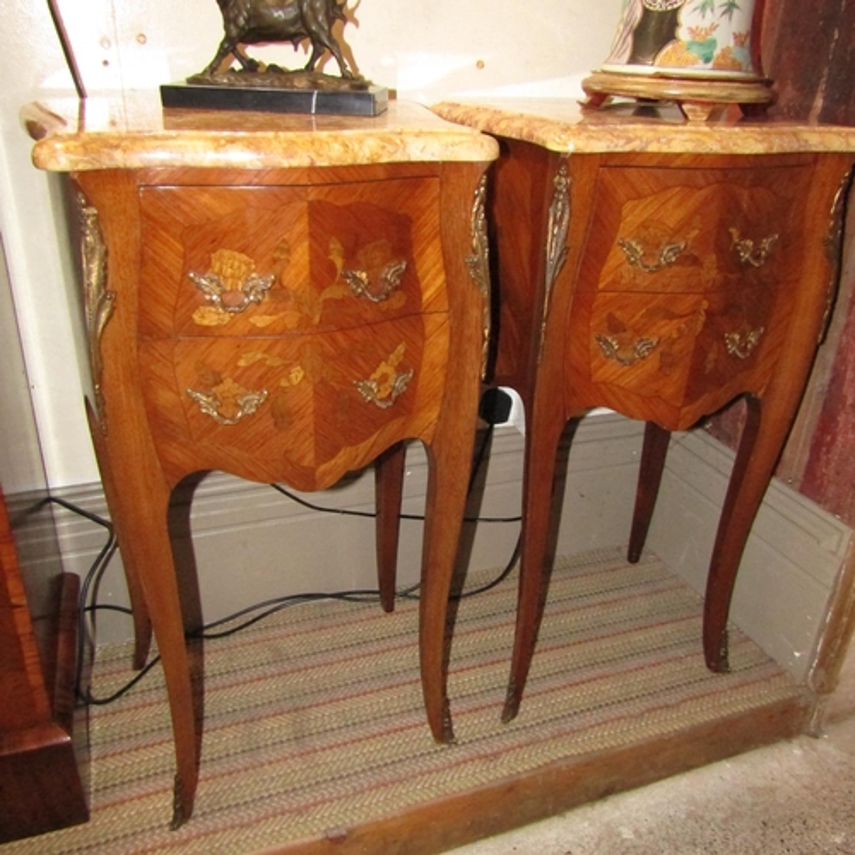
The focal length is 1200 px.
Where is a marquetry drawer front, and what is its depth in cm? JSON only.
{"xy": [294, 399], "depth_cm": 113.7}
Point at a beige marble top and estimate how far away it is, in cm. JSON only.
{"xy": [236, 137], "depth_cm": 102.0}
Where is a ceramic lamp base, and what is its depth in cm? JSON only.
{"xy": [681, 93], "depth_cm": 126.0}
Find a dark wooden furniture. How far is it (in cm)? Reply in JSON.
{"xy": [279, 334], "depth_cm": 110.2}
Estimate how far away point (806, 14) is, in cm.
145.4
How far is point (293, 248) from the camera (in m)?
1.072
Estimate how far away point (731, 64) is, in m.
1.279
